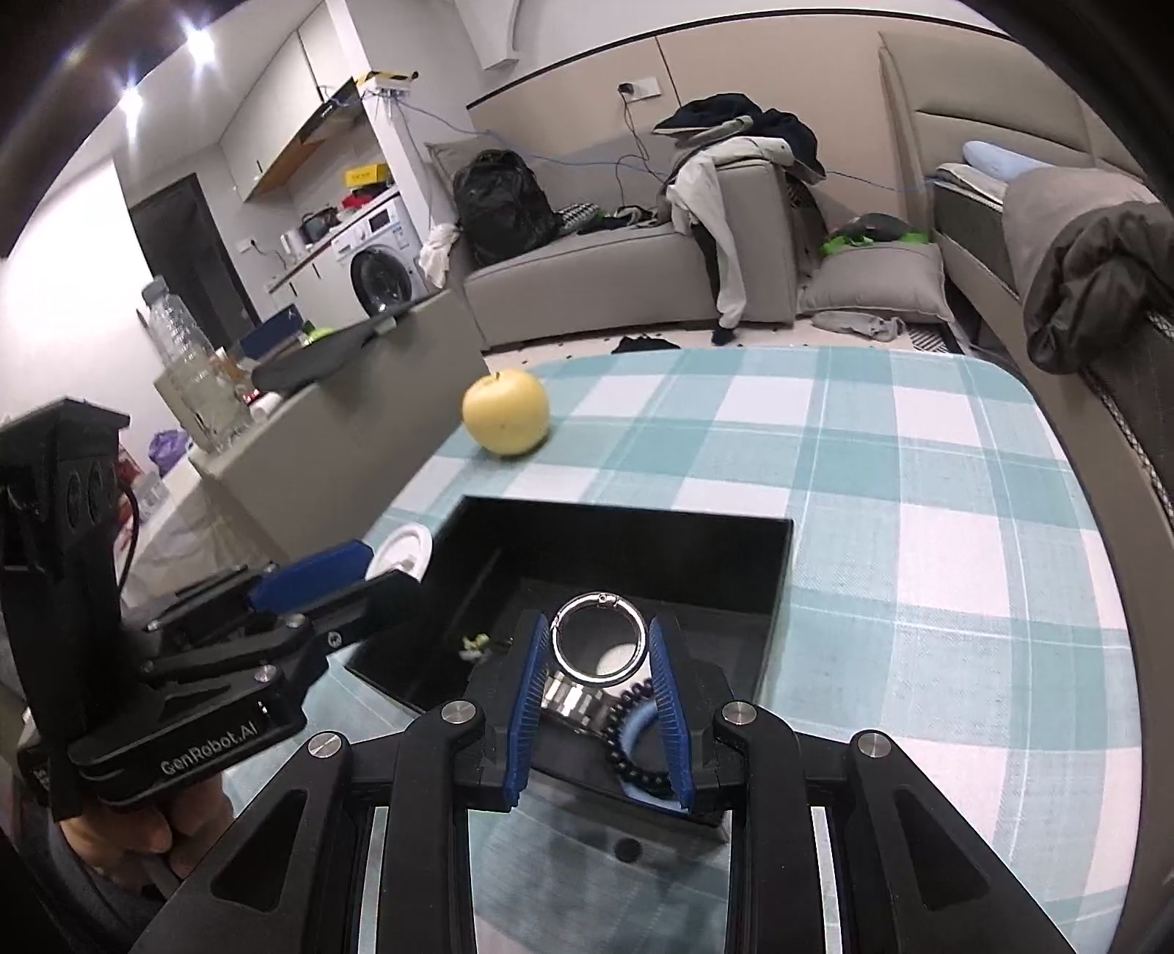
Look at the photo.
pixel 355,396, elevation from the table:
9.3 cm.
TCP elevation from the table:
9.4 cm.
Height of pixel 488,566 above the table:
3.2 cm.
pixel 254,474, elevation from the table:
10.4 cm.
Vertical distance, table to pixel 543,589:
0.0 cm.
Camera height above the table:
20.3 cm.
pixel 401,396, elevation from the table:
5.9 cm.
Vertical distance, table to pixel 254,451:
12.0 cm.
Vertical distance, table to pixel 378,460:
2.1 cm.
